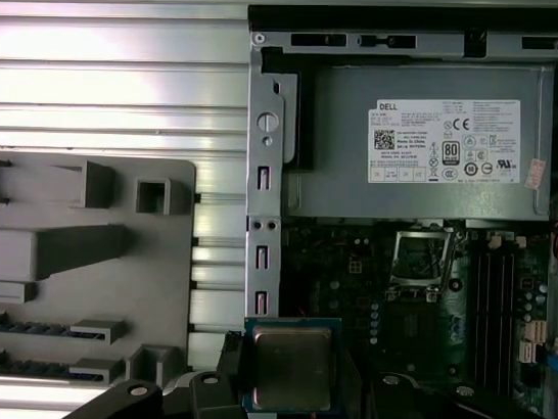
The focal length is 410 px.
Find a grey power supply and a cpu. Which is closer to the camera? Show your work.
Grey power supply: at (423, 145), depth ~ 20.7 cm
Cpu: at (293, 366), depth ~ 15.6 cm
Depths: 15.6 < 20.7
Closer to the camera: cpu
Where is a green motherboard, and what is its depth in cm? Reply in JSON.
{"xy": [361, 287], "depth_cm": 35.1}
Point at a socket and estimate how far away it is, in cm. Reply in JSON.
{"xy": [423, 260], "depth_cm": 35.0}
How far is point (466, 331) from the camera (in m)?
0.35
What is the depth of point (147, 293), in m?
0.37
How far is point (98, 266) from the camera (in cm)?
36.8
